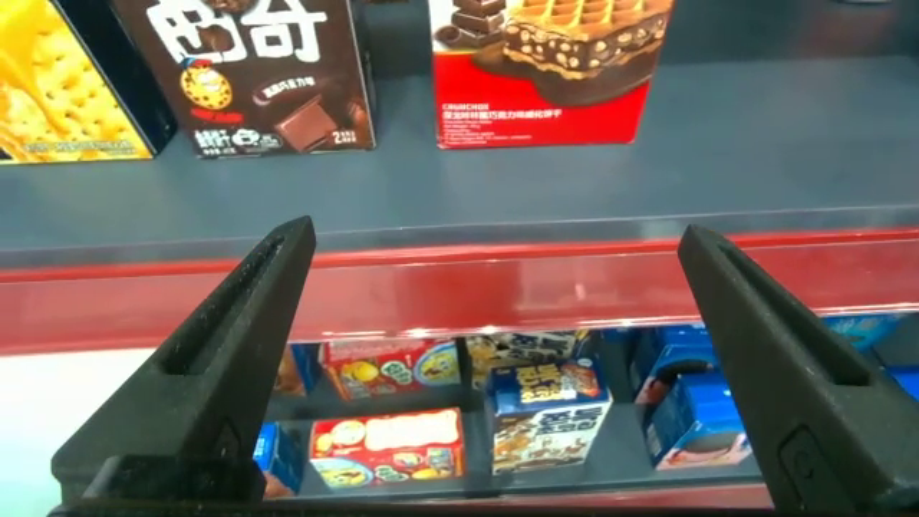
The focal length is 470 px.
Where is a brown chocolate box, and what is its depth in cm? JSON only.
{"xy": [253, 72], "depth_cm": 21.0}
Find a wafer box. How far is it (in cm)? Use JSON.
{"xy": [543, 65], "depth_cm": 20.5}
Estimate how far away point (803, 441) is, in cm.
7.8
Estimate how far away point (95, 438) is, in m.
0.07
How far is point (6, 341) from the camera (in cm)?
21.5
